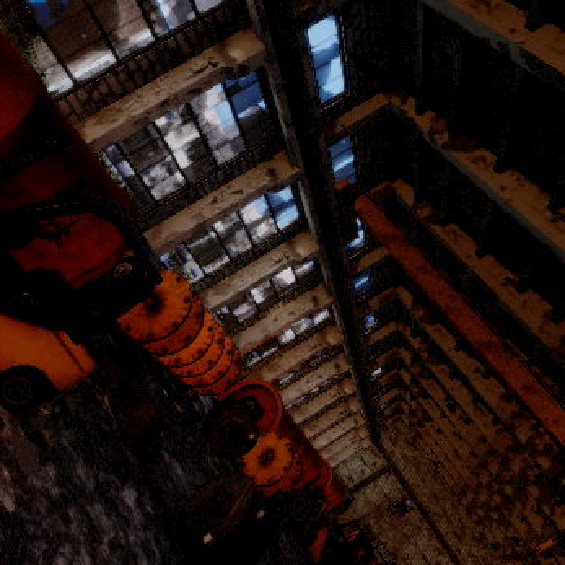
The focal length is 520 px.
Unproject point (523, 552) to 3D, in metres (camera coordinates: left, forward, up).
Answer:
(-15.99, 37.05, -17.92)

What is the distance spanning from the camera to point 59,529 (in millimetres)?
5739

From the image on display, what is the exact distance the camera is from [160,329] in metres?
12.2

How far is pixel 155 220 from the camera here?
1531cm

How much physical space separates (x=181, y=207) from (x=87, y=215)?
7324mm

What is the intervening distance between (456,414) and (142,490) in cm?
2793

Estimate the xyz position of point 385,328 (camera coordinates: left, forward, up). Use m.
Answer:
(-6.02, 31.71, -2.59)

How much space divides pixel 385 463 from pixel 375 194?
36.4 meters

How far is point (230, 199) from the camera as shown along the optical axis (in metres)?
15.4

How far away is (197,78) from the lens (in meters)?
11.5

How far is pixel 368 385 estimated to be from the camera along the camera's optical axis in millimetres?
35608

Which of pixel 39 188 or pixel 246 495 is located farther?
pixel 246 495

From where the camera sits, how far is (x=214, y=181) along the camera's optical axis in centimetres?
1535

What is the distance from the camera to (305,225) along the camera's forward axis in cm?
1954

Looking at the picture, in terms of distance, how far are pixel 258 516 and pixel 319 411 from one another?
2606 cm

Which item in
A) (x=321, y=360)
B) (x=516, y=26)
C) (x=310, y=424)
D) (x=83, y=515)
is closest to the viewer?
(x=83, y=515)

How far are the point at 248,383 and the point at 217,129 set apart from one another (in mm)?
24241

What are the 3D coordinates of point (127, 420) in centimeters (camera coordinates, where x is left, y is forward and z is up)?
(290, 972, -254)

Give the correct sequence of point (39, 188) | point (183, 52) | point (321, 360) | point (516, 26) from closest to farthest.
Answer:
point (39, 188), point (516, 26), point (183, 52), point (321, 360)

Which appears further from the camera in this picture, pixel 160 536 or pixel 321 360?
pixel 321 360

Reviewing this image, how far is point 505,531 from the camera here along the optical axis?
37752 millimetres

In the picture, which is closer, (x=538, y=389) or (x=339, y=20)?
(x=339, y=20)

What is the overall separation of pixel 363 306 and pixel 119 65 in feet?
63.2
